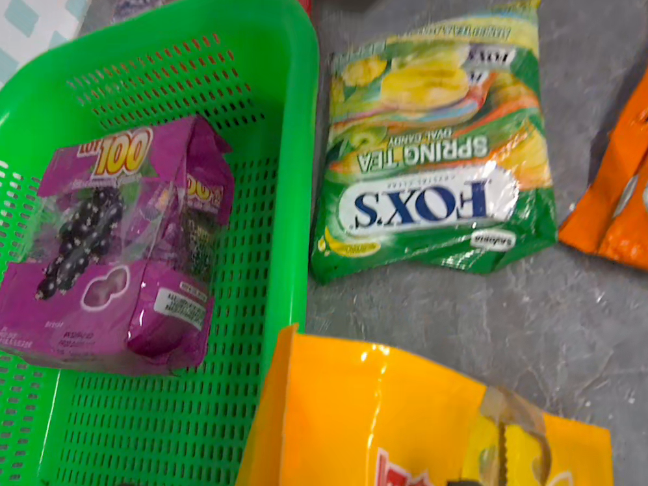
Question: How far would I have to move to get from the surface at (116, 122) to the surface at (180, 367) in a straight line (centimetres)? Roughly is fine.
Answer: roughly 19 centimeters

Question: Depth estimate for the surface at (69, 266), please. Report lengths in centimetres. Roughly is fine.
Answer: roughly 27 centimeters

Question: What's the range from the camera to the surface at (442, 229) (centimetres)? Roughly is fine.
Answer: roughly 25 centimeters

Question: ok so the surface at (116, 122) and the surface at (180, 367), which one is further away from the camera in this shot
Answer: the surface at (116, 122)

Question: The surface at (433, 243) is how far from the camera (centimetres)? Roughly is fine.
Answer: roughly 25 centimeters

Question: What's the camera's distance to the surface at (576, 3) (centimetres)? Roughly is fine.
Answer: roughly 29 centimeters

Question: How far off is the surface at (576, 3) from the surface at (69, 266) (centimetres)? Roughly is fine.
Answer: roughly 35 centimeters

